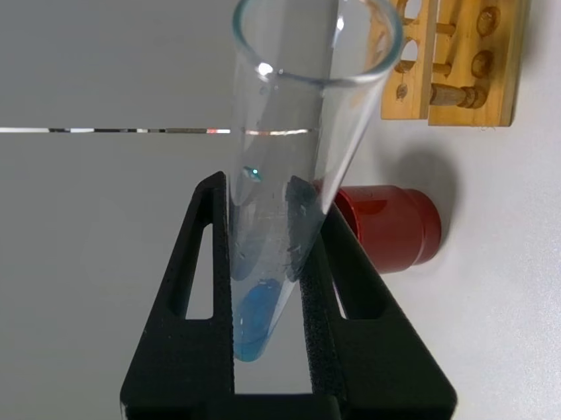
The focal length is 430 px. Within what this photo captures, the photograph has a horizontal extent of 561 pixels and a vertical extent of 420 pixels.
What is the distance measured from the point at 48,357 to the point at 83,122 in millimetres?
249

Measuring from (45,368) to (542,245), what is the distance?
1.506 ft

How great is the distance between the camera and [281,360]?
0.560 meters

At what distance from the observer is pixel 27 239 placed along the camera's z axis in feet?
1.278

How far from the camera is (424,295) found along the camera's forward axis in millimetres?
409

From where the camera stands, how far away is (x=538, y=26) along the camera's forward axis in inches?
11.97

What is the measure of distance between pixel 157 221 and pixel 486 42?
0.332 m

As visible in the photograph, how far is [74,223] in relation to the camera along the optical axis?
40.7cm

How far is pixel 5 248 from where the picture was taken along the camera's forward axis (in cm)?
38.2

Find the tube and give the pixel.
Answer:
(289,167)

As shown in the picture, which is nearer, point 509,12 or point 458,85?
point 509,12

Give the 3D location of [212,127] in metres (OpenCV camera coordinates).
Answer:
(-0.074, -0.089, 0.455)

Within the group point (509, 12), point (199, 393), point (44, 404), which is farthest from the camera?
point (44, 404)

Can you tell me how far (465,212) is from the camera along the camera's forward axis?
0.363 meters

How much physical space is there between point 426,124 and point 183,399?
0.370 metres

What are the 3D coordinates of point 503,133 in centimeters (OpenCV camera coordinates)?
(15.9, -5.5, 33.0)

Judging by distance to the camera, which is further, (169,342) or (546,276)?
(546,276)

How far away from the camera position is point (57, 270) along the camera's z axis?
40.9 centimetres
